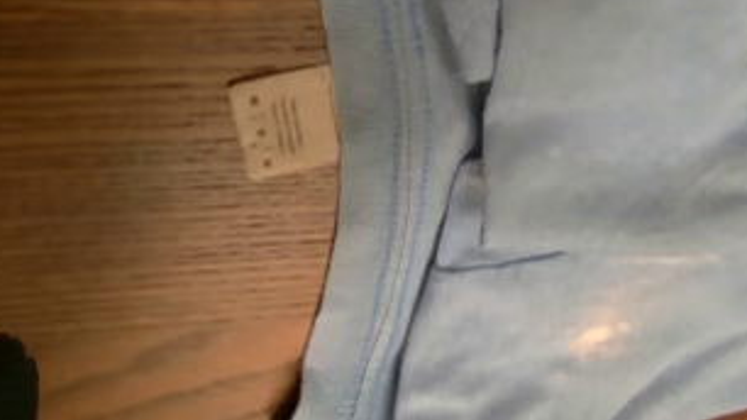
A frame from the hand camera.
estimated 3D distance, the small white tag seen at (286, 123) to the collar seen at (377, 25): 3 centimetres
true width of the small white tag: 2 centimetres
